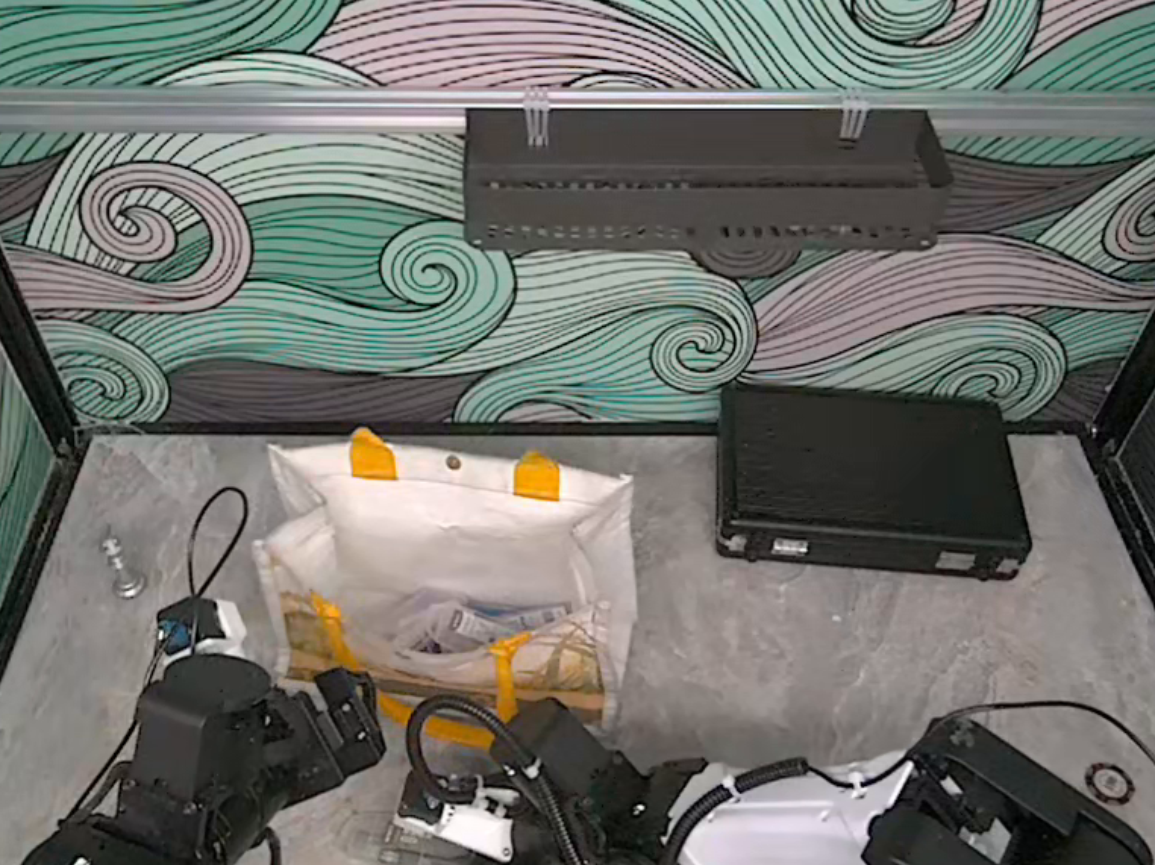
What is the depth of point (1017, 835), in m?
0.548
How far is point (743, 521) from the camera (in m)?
1.079
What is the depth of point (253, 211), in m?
1.079
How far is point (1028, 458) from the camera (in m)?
1.207
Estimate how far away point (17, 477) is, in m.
1.187
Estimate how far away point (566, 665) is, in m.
0.915
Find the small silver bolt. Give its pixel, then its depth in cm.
(128, 588), 108.5 cm
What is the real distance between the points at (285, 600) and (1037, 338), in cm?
85.0
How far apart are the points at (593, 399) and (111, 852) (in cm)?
82.7
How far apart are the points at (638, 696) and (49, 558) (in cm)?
61.6
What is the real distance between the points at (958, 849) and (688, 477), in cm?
72.4
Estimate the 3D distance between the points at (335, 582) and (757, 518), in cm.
41.2
